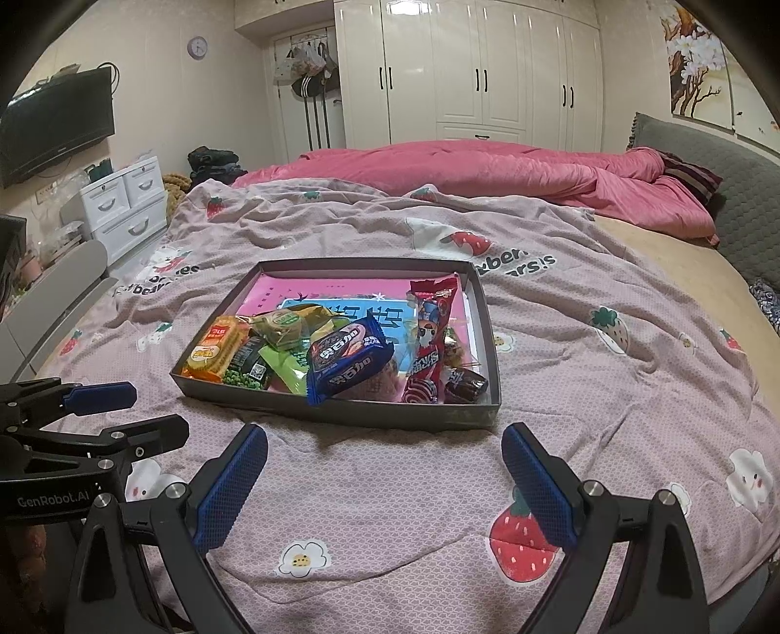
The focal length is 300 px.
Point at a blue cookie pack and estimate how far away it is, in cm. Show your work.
Pixel: (353, 353)
Edges: (306, 378), (384, 337)
Span in the image = √((384 − 306)² + (378 − 337)²) = 88 px
True span ≈ 6.5 cm
Distance = focal length × true span ÷ span in the image = 300 × 6.5 ÷ 88 = 22.2 cm
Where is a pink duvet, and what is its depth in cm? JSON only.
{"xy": [605, 188], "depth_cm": 68.4}
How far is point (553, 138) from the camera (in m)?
1.897
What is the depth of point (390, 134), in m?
2.139
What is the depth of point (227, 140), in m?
1.921
